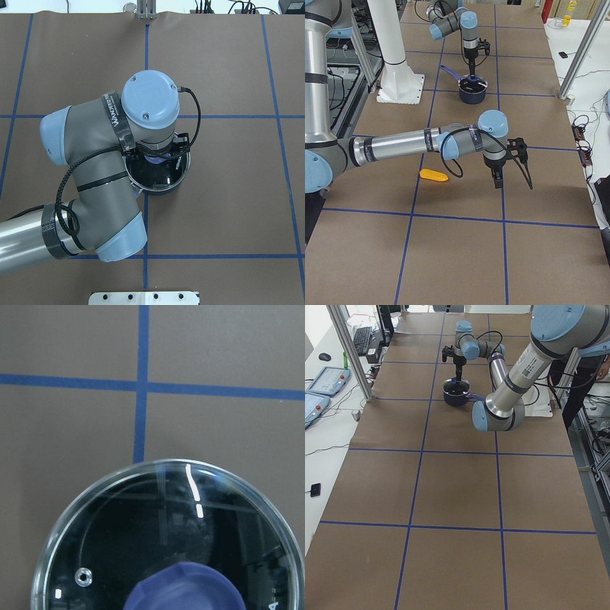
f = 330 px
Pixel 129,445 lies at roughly 30 cm from the camera.
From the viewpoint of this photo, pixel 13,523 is 29 cm away.
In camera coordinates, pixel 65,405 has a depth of 30 cm.
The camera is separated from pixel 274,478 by 31 cm.
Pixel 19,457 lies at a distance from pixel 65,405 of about 6 cm.
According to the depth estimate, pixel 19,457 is 30 cm from the camera.
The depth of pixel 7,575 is 29 cm.
